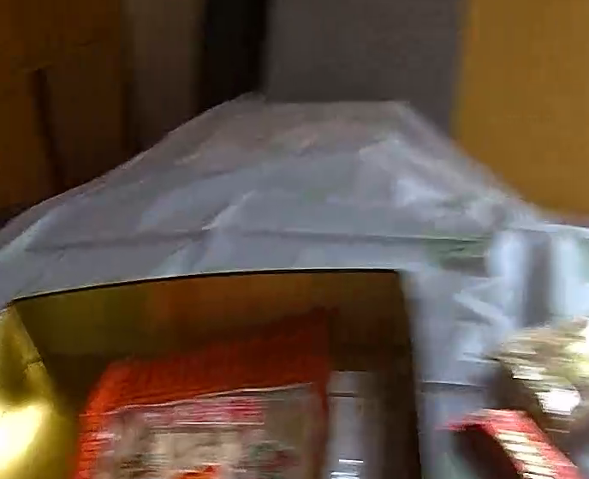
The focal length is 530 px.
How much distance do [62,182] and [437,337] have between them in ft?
3.512

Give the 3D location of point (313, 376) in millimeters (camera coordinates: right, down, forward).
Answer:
(10, 74, 279)

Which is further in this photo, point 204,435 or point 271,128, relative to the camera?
point 271,128

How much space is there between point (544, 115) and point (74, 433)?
0.877 meters

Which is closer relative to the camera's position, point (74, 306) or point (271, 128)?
point (74, 306)

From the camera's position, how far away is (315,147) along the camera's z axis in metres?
0.650

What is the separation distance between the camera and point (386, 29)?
919 millimetres

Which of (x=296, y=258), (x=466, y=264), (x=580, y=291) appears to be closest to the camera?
(x=580, y=291)

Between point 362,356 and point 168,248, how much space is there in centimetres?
23.0

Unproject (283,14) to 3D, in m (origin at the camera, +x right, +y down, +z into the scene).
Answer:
(-0.045, -0.445, 0.978)

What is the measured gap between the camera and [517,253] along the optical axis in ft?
1.195

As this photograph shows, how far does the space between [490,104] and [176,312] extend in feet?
2.493

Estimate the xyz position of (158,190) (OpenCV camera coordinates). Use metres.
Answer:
(-0.152, -0.060, 0.578)

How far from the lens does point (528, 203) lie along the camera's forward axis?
2.975 ft

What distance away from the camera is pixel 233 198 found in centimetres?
52.3

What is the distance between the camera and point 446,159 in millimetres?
795

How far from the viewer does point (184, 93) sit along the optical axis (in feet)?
4.487

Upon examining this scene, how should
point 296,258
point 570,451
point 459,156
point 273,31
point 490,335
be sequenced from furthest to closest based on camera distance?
1. point 273,31
2. point 459,156
3. point 296,258
4. point 490,335
5. point 570,451

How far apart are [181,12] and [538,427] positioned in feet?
4.363

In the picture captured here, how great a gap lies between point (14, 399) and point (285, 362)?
195mm

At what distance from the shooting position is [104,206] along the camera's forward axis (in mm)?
576

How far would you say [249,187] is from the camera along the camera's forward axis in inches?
21.48

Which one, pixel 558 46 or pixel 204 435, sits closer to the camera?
pixel 204 435
